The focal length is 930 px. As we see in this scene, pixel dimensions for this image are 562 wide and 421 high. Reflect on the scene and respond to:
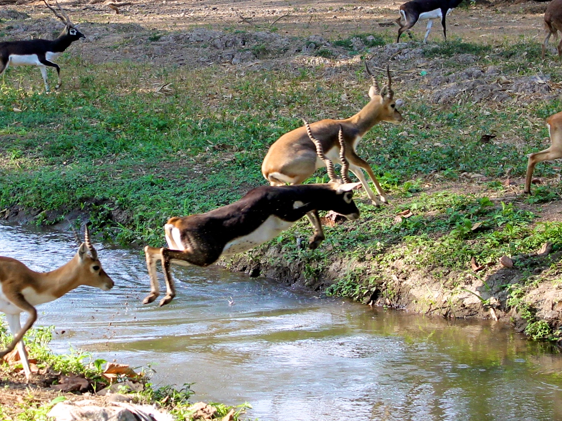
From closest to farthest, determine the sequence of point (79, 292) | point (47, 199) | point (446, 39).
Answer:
point (79, 292)
point (47, 199)
point (446, 39)

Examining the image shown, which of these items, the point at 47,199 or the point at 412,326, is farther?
the point at 47,199

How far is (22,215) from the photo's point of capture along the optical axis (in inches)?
391

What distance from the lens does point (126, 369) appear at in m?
5.72

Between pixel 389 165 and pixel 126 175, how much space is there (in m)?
2.90

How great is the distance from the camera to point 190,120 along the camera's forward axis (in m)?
12.3

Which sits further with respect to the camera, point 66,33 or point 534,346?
point 66,33

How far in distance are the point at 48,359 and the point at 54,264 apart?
110 inches

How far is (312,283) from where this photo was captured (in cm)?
824

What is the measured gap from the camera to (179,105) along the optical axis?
42.9ft

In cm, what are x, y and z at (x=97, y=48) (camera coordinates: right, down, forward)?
(-341, -301, 1727)

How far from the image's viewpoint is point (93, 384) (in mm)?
5363

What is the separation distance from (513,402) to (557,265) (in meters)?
1.80

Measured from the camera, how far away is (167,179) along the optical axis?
10.2 meters

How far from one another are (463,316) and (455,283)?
31 cm

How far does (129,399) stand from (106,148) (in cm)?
675

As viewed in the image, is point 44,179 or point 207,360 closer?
point 207,360

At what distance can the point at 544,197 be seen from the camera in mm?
8626

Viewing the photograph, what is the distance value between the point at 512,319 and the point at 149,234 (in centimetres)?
361

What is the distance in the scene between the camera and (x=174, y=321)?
23.9ft

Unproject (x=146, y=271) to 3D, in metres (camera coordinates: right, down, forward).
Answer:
(-1.22, 0.55, 8.48)

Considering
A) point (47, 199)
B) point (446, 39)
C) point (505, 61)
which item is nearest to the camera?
point (47, 199)

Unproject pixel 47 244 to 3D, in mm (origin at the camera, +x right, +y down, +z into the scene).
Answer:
(-2283, 328, 9144)
